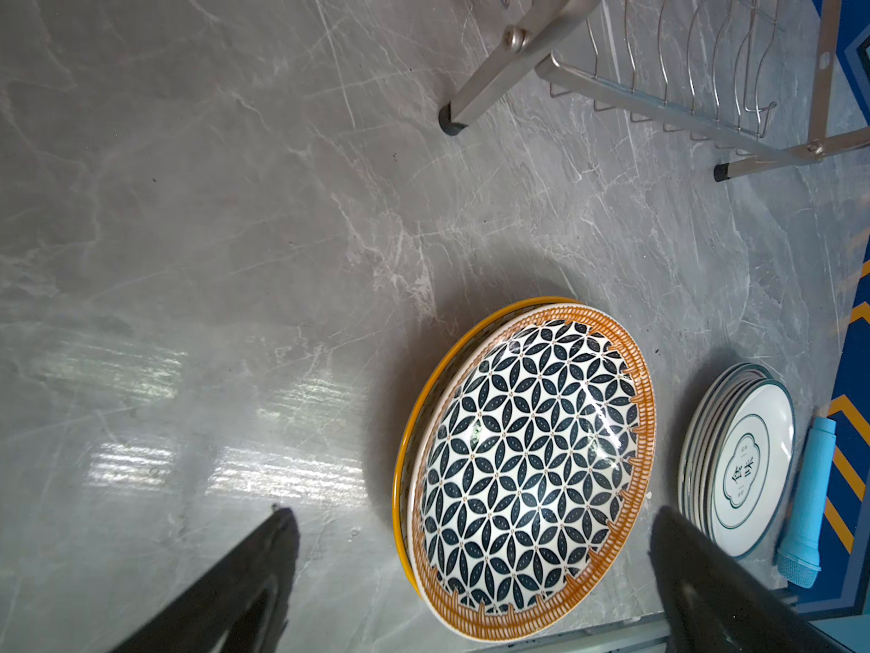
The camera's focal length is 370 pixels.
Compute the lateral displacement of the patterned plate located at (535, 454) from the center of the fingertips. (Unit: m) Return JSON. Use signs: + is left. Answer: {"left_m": -0.045}
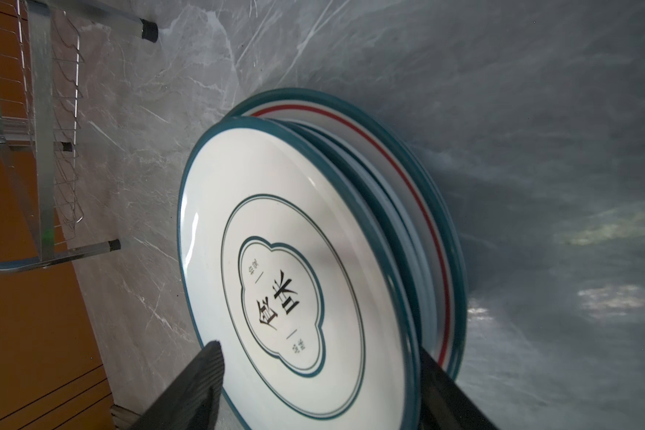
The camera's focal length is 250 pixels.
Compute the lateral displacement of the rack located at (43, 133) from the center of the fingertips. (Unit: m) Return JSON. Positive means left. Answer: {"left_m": 0.252}
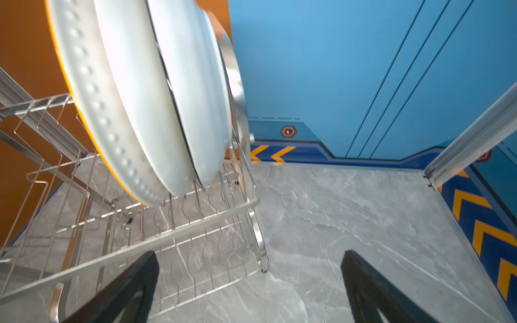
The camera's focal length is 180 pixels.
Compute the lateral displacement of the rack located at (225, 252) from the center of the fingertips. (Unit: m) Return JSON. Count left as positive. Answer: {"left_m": 0.061}
